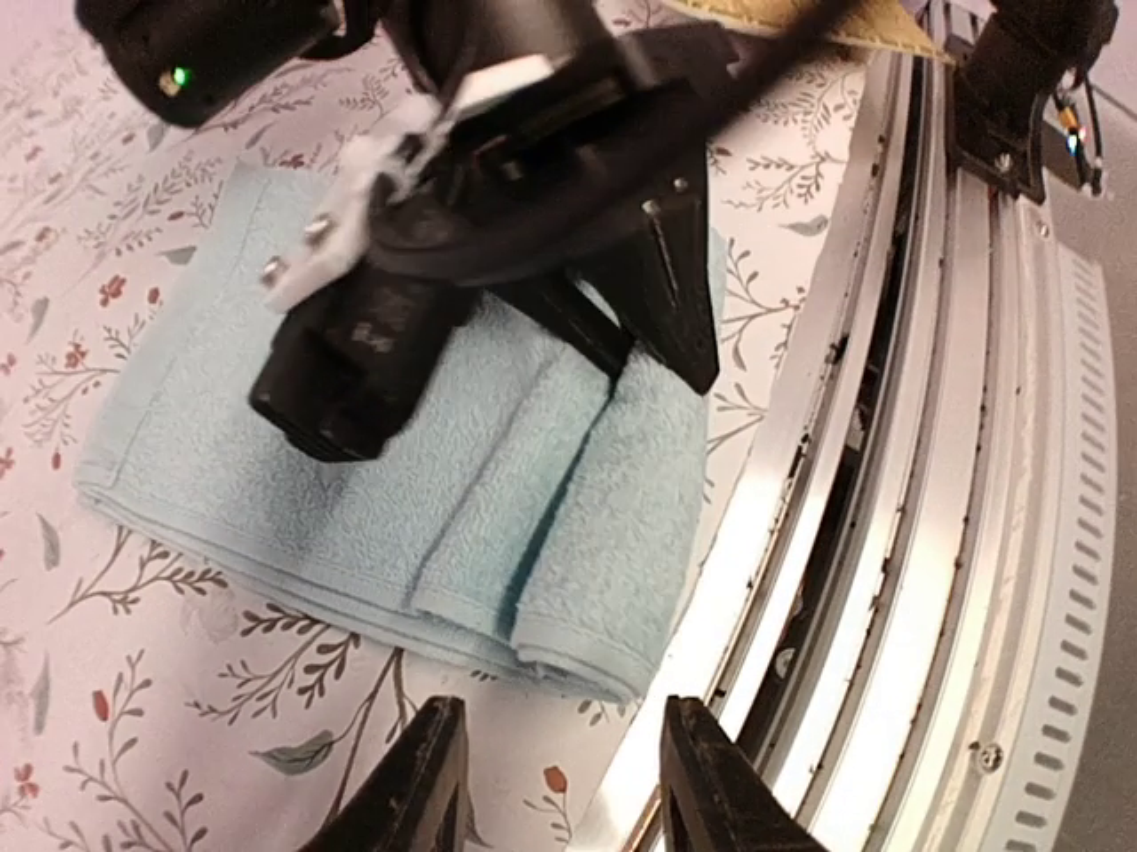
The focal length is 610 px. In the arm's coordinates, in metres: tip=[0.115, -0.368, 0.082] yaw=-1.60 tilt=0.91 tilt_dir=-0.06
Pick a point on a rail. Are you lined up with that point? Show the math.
Rail: pixel (889, 444)
Going straight down, the gripper lands at: (555, 713)
Offset right in the image ≈ 0.124 m
Offset up in the image ≈ 0.086 m
Image right, in the arm's axes = (cos(yaw), sin(yaw)) = (cos(-1.60), sin(-1.60)) = (-0.029, -1.000)
Image up, in the arm's axes = (-sin(yaw), cos(yaw)) = (1.000, -0.029)
Move = offset right * image right + offset up * image up = 0.124 * (-0.029, -1.000) + 0.086 * (1.000, -0.029) = (0.082, -0.126) m
New position = tip + move = (0.115, -0.368) + (0.082, -0.126) = (0.197, -0.494) m
Length of the move = sqrt(0.082^2 + (-0.126)^2) = 0.150 m
Lined up (within 0.02 m)? 0.150 >= 0.02, so no
